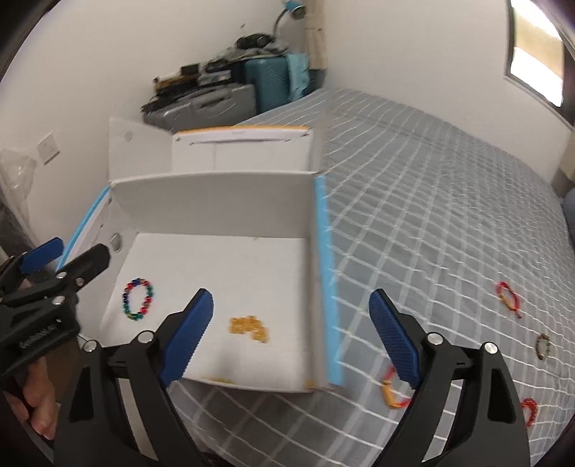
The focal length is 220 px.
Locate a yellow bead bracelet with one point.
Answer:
(250,325)

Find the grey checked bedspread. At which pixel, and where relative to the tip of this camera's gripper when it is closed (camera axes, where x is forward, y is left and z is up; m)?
[431,216], offset (0.283, -0.299, 0.075)

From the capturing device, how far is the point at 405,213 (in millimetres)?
411

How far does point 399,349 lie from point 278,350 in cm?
19.4

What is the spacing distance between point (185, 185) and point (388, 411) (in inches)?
15.35

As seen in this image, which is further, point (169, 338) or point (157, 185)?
point (157, 185)

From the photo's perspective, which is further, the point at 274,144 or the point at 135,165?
the point at 274,144

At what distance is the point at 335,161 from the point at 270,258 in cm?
35.2

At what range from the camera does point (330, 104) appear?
2.990ft

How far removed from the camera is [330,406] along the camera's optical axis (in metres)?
0.184

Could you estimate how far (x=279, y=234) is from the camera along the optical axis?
345 mm

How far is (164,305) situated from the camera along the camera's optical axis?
0.865 feet

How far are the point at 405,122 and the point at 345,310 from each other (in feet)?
2.913

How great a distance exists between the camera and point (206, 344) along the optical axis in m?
0.233

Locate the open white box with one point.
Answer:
(216, 259)

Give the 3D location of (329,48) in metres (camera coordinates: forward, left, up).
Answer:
(0.915, -0.203, 1.050)

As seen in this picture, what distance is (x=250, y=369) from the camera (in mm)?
216

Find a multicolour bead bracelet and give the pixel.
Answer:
[138, 298]

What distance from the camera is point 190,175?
10.43 inches

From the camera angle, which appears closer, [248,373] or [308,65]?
[248,373]

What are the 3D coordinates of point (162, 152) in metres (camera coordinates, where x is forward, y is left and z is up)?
(0.426, 0.305, 0.189)
